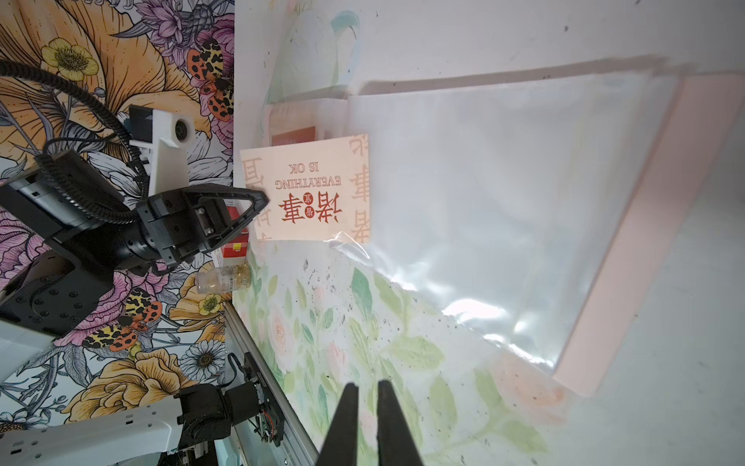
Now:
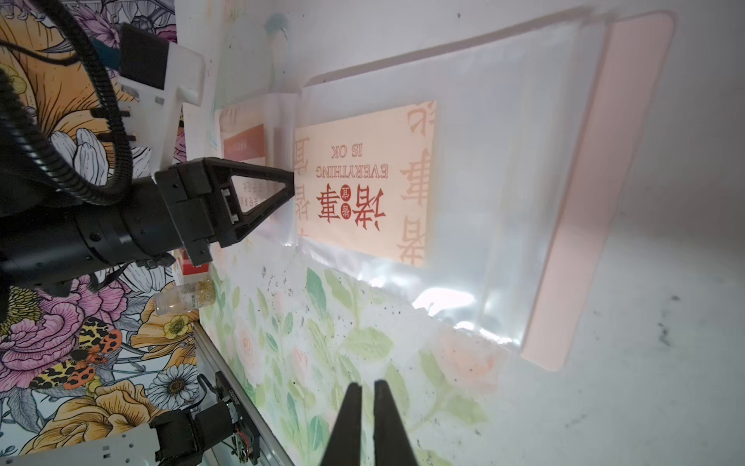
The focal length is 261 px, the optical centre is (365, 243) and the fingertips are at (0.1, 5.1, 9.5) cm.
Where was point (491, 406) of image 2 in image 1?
[554, 438]
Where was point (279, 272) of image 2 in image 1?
[323, 268]
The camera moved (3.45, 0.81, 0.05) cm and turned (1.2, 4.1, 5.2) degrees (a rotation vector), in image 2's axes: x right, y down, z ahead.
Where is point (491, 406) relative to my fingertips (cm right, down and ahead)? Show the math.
Match in image 1: (554, 438)
Lens distortion: small
Without the rotation = (554, 438) rotated by (-1.2, -4.1, -5.2) degrees = (546, 420)
Disparity in x = 546 - 491 = 55 px
Pixels from centre = 546 - 365 = 181 px
Depth = (focal length × move right - pixels from centre × move ahead) / disparity = (261 × 3.45 - 181 × 0.05) / 55 = (900.45 - 9.05) / 55 = 891.4 / 55 = 16.2 cm
Right of the camera ≈ 7.8 cm
Down from the camera ≈ 9.4 cm
From the fingertips = (right, down, depth) - fingertips = (7.8, 9.4, 16.2) - (0.1, 5.1, 9.5) = (7.7, 4.3, 6.7) cm
Is that point where the fingertips would close? no
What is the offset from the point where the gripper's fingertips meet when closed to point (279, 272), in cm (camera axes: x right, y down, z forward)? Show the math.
Match in image 1: (323, 268)
Lens distortion: small
Without the rotation = (323, 268) rotated by (-1.2, -4.1, -5.2) degrees = (306, 279)
Disparity in x = 306 - 279 = 27 px
Pixels from centre = 306 - 365 = -59 px
Depth = (focal length × move right - pixels from centre × move ahead) / disparity = (261 × 3.45 - (-59) × 0.05) / 27 = (900.45 - (-2.95)) / 27 = 903.4 / 27 = 33.5 cm
Right of the camera ≈ -11.0 cm
Down from the camera ≈ 3.5 cm
From the fingertips = (right, down, depth) - fingertips = (-11.0, 3.5, 33.5) - (0.1, 5.1, 9.5) = (-11.1, -1.6, 24.0) cm
Is that point where the fingertips would close? no
